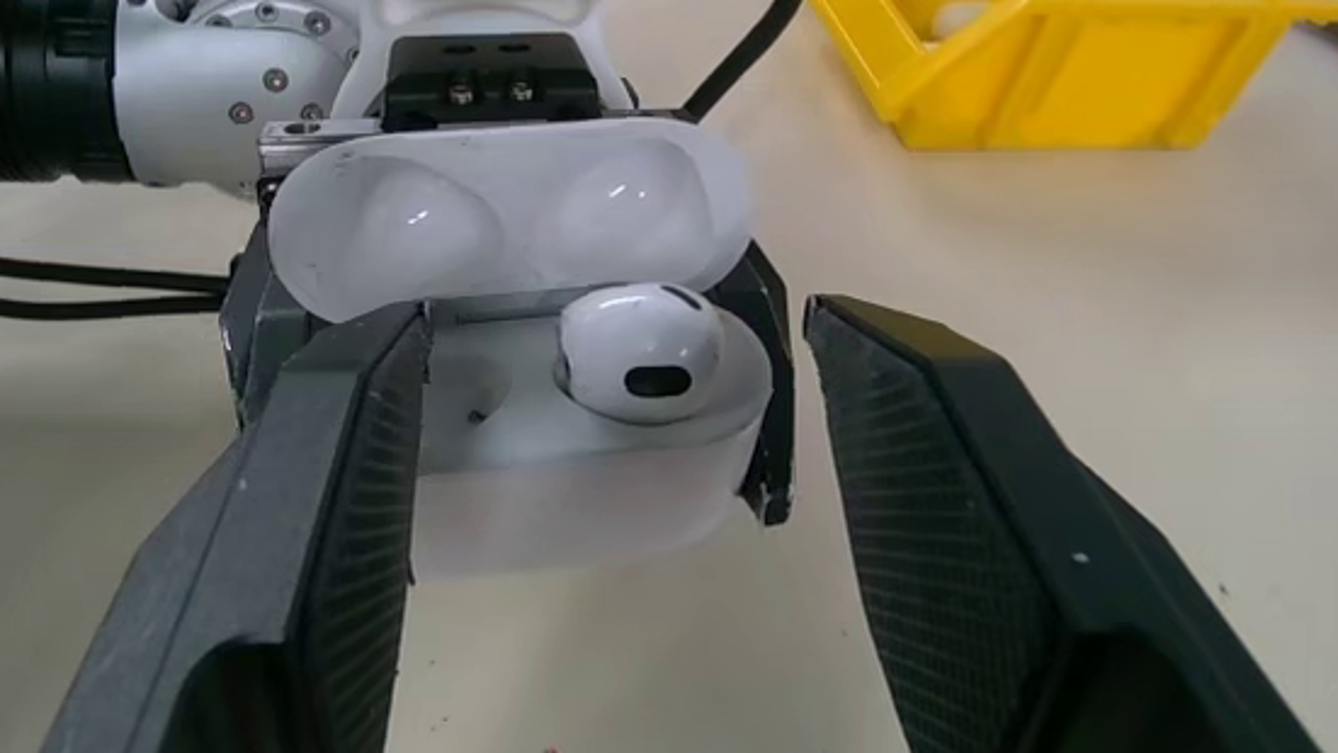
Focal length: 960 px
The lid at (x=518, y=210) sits 11 cm from the camera.
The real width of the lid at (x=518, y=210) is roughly 2 cm.
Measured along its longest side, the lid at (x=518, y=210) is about 5 cm.
